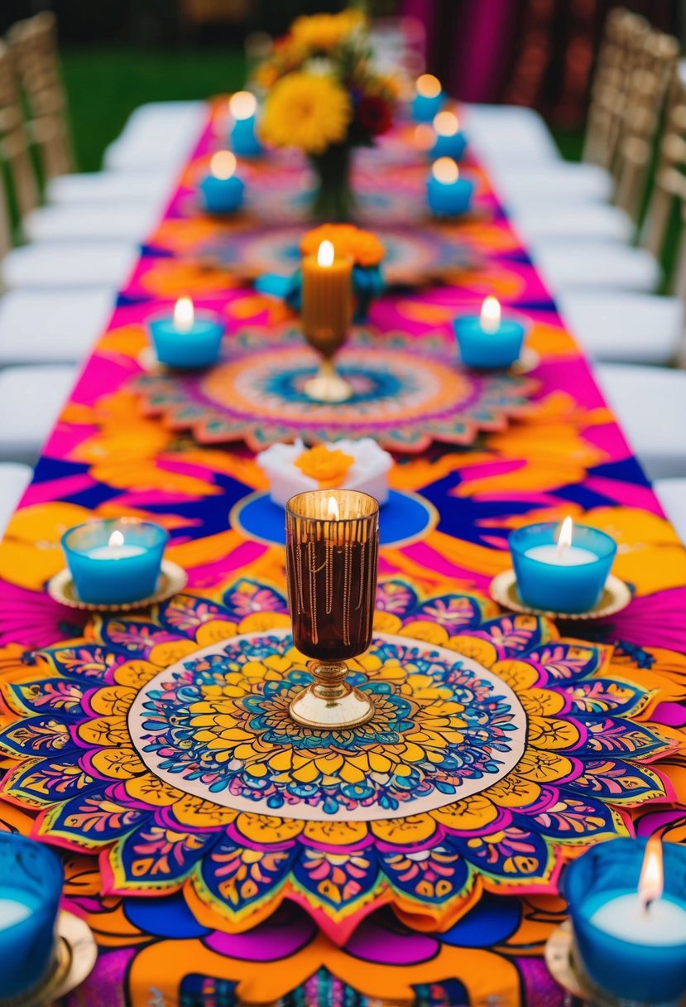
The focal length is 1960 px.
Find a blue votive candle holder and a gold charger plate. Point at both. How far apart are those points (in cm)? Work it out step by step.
Blue votive candle holder: pixel (561, 567), depth ~ 151.8 cm
Gold charger plate: pixel (602, 609), depth ~ 154.1 cm
Difference in the image plane ~ 4.8 cm
Depth difference = 154.1 - 151.8 = 2.3 cm
Distance = sqrt(difference in the image plane**2 + depth difference**2) = sqrt(4.8**2 + 2.3**2) = 5.3 cm
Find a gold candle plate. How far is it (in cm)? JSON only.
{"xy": [162, 592], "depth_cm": 156.1}
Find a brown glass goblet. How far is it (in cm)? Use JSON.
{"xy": [332, 598], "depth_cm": 133.3}
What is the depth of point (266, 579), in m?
1.597
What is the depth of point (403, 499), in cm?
176.1
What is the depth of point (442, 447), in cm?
188.2
